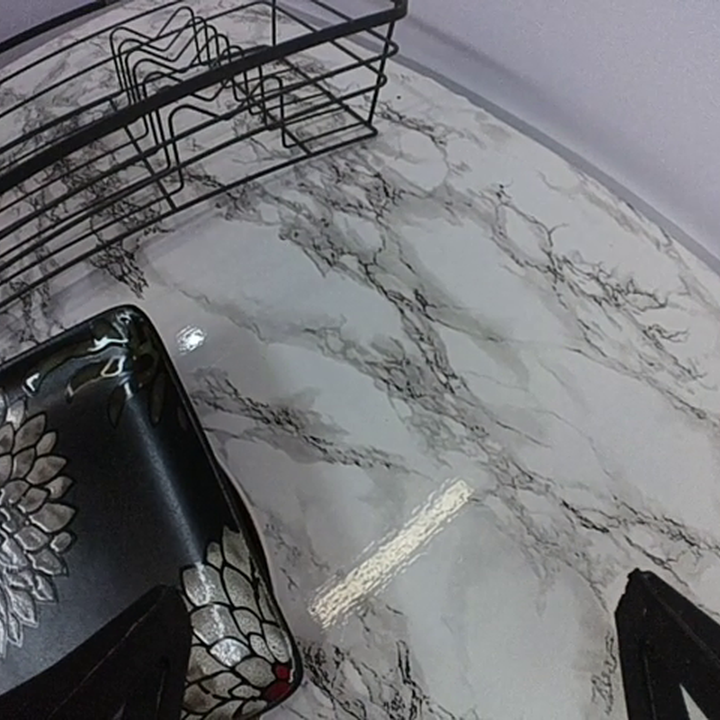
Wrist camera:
Question: In the photo, which way is away from the rack seen at <237, 116> for the gripper, vertically speaking? Format: JSON
Answer: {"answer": "down"}

Question: Does the rack seen at <237, 116> have to shift right to be in line with the gripper, which stays put? Format: JSON
Answer: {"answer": true}

Question: From the gripper's fingertips, is the black-edged square flowered plate seen at <81, 494> at most 10 inches away in a straight line? Format: JSON
Answer: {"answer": true}

Question: The rack seen at <237, 116> stays put while the black-edged square flowered plate seen at <81, 494> is moved to it. Is that move closer to the camera or farther from the camera? Format: JSON
Answer: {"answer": "farther"}

